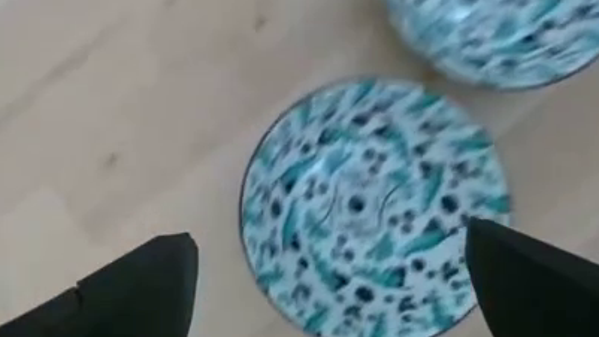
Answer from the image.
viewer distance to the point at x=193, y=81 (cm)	27
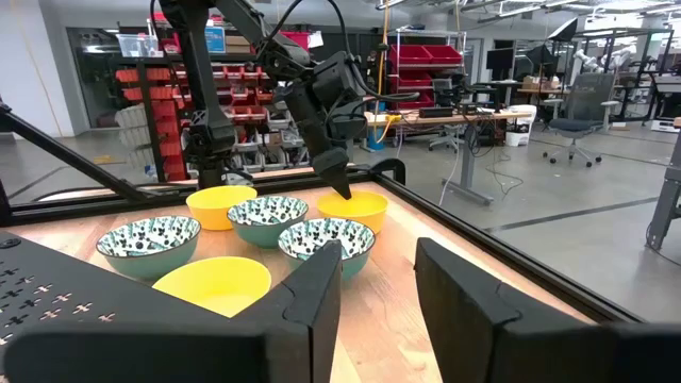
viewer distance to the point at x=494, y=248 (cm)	48
